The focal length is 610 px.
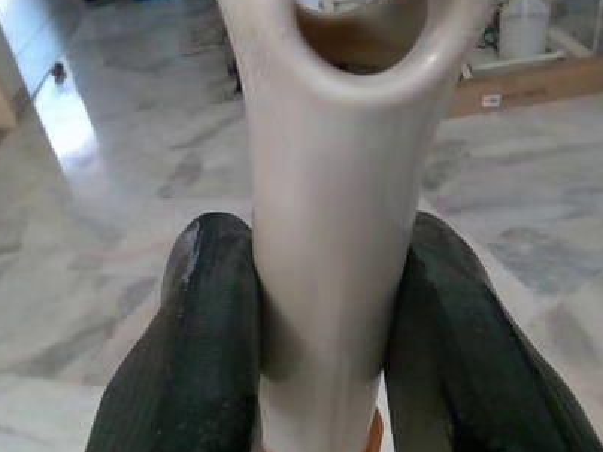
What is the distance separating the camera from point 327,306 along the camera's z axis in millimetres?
78

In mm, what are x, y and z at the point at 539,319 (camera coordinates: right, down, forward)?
(415, 164, 1085)

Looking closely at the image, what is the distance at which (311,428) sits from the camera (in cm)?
9.8

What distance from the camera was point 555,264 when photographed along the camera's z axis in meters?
1.187

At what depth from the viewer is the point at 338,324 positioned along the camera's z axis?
0.264ft

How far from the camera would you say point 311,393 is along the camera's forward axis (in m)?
0.091

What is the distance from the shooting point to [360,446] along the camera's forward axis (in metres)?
0.113

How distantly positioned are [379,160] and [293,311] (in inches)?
0.97

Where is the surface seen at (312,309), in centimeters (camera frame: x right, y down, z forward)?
(0.1, 1.1, 7.9)

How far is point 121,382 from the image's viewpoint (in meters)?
0.068

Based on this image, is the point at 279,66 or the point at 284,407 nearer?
the point at 279,66

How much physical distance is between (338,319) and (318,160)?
0.078ft

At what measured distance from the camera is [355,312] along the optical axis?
0.080m

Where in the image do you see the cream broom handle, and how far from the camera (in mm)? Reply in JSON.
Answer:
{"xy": [330, 158], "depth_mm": 66}

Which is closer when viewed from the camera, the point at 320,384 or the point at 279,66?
the point at 279,66

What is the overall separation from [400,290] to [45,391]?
1.152m

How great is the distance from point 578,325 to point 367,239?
110.6 cm
